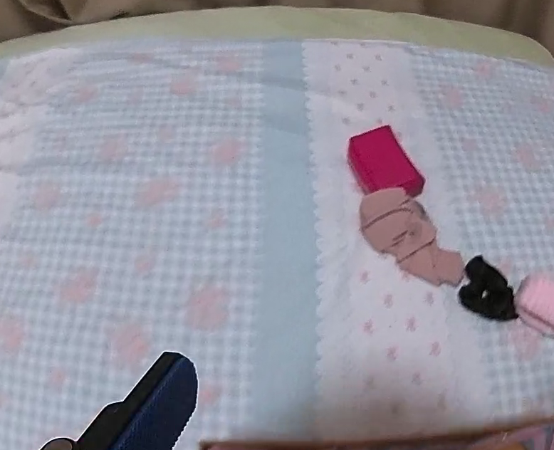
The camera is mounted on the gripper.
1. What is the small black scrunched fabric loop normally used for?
Tying back hair
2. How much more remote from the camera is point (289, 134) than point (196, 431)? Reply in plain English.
202 mm.
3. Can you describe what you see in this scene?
A pale blue and white cloth with checks and pink floral patterns covers a broad surface. On its right side, a bright pink block-shaped object, a crumpled beige piece of fabric, a black scrunched item and a light pink item sit in a line. Part of a dark blue and black gripper shows at the lower left.
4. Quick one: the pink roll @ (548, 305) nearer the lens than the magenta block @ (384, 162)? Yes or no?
yes
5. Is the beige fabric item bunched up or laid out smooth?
It is bunched up and wrinkled.
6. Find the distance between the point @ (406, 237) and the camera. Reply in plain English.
I'd estimate 475 mm.
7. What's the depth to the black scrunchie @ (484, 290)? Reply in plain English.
440 mm from the camera.
